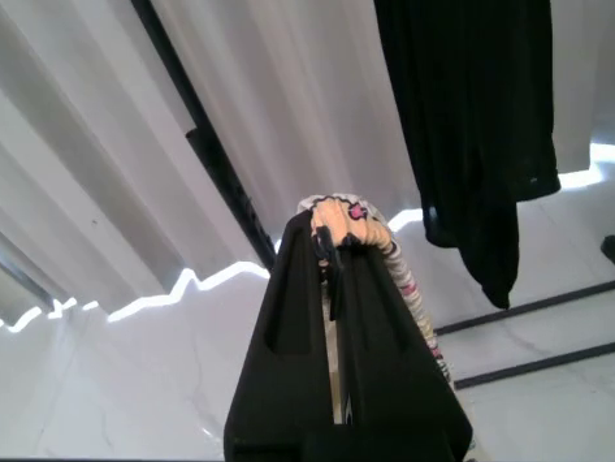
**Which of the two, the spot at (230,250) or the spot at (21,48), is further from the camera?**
the spot at (230,250)

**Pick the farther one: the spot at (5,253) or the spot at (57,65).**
the spot at (5,253)

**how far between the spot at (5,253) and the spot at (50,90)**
roughly 66 cm

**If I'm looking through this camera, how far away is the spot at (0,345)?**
roughly 148 cm

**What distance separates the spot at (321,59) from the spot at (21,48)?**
roughly 69 cm

